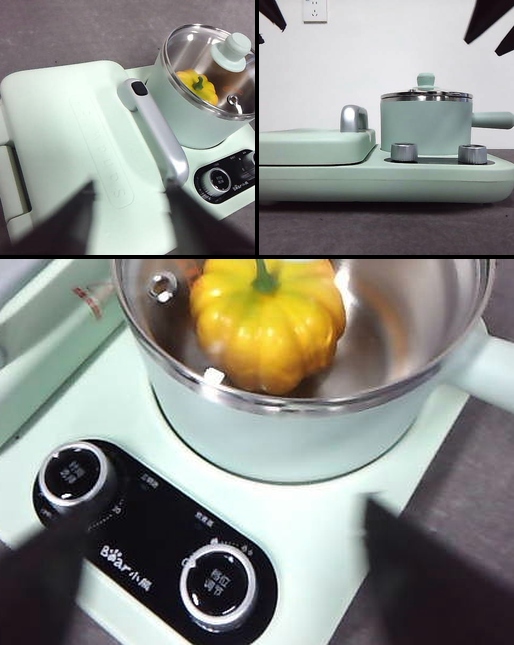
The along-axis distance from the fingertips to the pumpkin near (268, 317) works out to 154 millimeters.
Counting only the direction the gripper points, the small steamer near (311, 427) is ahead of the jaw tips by 85 millimeters.
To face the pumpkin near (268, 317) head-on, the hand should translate 21 millimeters to the right and 6 millimeters up.
